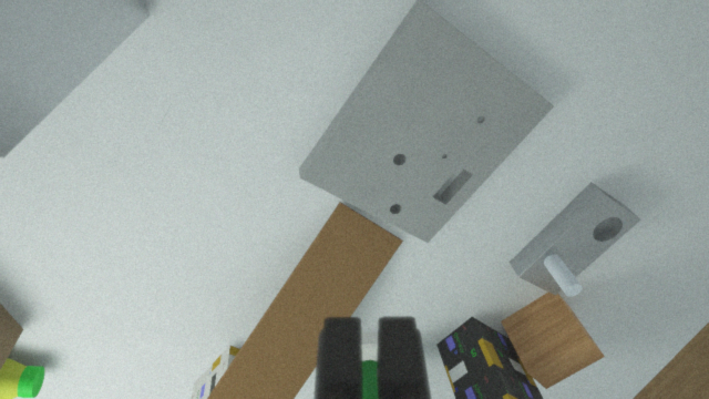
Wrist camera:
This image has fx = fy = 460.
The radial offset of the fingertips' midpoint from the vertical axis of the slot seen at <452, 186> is 17 centimeters.
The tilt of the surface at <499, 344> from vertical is 0°.
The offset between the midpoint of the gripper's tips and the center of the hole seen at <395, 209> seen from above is 16 centimeters.
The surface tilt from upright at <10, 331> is 0°.
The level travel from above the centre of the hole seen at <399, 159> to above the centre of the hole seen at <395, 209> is 5 centimeters.
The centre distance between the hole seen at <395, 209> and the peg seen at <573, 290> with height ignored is 18 centimeters.
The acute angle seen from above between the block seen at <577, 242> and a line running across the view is 56°.
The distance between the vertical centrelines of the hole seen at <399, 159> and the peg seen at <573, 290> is 21 centimeters.
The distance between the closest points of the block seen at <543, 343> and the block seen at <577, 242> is 2 centimeters.
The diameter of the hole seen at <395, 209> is 1 centimeter.
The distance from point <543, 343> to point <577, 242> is 12 centimeters.
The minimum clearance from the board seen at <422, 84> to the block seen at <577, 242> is 11 centimeters.
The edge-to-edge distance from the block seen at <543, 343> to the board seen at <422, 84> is 18 centimeters.
